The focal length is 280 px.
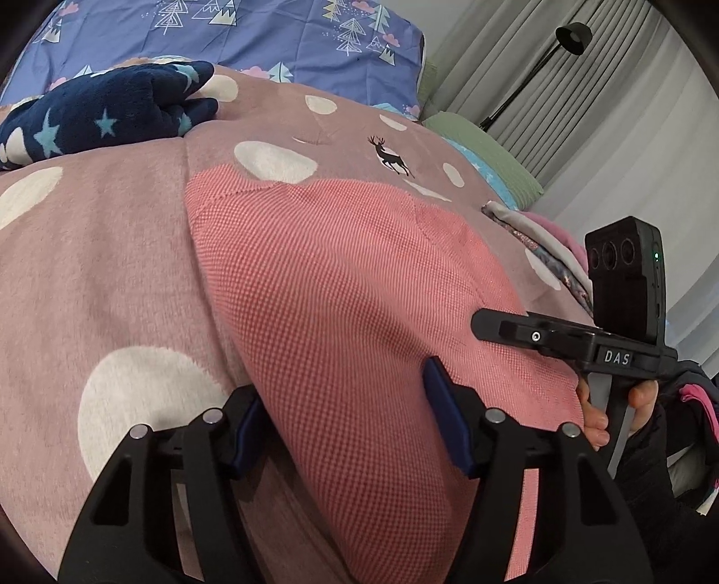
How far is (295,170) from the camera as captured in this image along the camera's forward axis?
180 mm

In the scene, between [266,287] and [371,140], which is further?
[371,140]

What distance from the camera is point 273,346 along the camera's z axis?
0.260 feet

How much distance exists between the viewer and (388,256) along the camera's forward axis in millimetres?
133

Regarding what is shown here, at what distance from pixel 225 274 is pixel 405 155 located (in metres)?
0.500

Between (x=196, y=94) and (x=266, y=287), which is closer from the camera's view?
(x=266, y=287)

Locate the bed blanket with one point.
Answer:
[104, 270]

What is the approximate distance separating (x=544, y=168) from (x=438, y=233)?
3.289 feet

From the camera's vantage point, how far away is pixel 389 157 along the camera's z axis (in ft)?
1.500

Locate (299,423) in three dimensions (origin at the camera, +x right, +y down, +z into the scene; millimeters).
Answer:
(-16, 38, 72)

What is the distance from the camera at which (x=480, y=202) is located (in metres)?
0.558

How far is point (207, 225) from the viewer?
3.69 inches

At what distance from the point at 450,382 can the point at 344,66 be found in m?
0.963

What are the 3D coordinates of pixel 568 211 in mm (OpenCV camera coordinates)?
(788, -299, 771)

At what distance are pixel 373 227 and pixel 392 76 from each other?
99.2 centimetres

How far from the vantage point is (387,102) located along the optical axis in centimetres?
79.3

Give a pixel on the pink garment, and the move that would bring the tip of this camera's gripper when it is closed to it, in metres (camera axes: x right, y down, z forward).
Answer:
[342,288], offset (-0.005, -0.036, -0.029)

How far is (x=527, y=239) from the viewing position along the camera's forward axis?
15.54 inches

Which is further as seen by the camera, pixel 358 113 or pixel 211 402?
pixel 358 113
